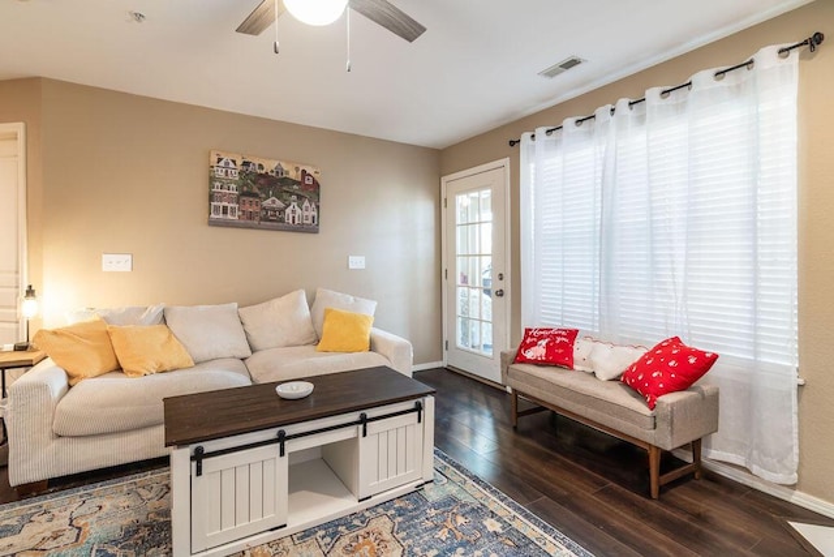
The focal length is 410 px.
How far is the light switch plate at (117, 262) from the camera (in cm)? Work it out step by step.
Edges: (101, 262), (133, 262)
Physical size: about 24.4 cm
Size in the image = 133 - 101 = 32 px
Depth = focal length * physical size / size in the image = 410 * 24.4 / 32 = 312.6 cm
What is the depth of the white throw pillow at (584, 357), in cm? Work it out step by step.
Edges: (585, 337), (582, 371)
Physical size: about 23.7 cm
Size in the image = sqrt((585 - 582)^2 + (371 - 337)^2) = 34 px
Depth = focal length * physical size / size in the image = 410 * 23.7 / 34 = 285.8 cm
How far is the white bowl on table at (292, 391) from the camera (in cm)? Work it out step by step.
Edges: (275, 392), (314, 388)
Physical size: about 19.6 cm
Size in the image = sqrt((314 - 275)^2 + (392 - 388)^2) = 39 px
Depth = focal length * physical size / size in the image = 410 * 19.6 / 39 = 206.1 cm
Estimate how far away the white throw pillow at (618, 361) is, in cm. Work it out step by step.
Edges: (592, 351), (646, 351)
Physical size: about 34.2 cm
Size in the image = 646 - 592 = 54 px
Depth = focal length * physical size / size in the image = 410 * 34.2 / 54 = 259.7 cm
